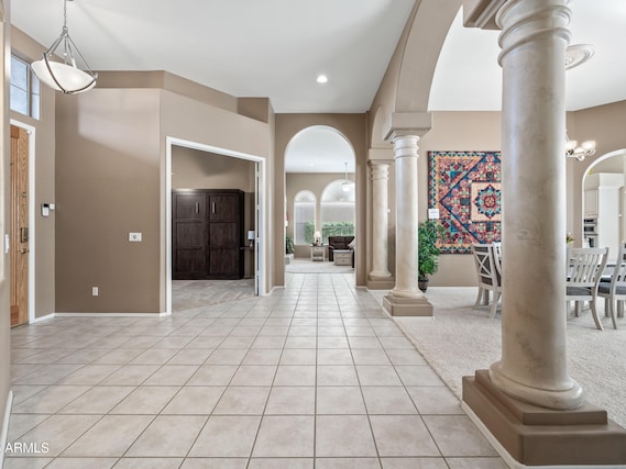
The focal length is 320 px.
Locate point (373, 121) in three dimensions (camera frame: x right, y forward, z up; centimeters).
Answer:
(113, 600, 211)

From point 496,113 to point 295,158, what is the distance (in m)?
6.05

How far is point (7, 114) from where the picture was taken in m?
2.03

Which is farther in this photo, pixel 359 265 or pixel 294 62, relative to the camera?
pixel 359 265

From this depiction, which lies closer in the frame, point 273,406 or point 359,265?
point 273,406

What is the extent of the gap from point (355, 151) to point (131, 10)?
13.9ft

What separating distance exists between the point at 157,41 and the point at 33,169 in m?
2.33

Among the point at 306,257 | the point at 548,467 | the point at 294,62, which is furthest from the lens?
the point at 306,257

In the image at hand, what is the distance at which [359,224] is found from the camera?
674cm

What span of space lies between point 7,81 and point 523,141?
3.05 meters

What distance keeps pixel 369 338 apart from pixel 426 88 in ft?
10.3

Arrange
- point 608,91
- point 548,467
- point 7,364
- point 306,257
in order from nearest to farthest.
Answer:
1. point 548,467
2. point 7,364
3. point 608,91
4. point 306,257

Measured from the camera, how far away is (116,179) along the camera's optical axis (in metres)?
4.62

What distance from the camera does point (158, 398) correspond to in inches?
92.5

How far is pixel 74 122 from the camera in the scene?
4597mm

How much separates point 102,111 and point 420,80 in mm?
4290

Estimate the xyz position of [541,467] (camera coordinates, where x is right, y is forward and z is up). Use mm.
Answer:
(1098, 1524, -1118)

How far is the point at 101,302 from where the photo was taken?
4.64 metres

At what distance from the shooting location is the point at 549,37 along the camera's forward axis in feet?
5.32

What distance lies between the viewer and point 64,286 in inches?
182

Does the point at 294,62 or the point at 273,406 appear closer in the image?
the point at 273,406

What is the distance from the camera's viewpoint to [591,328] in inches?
146

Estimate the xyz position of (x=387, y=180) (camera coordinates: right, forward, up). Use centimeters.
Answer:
(153, 658, 110)
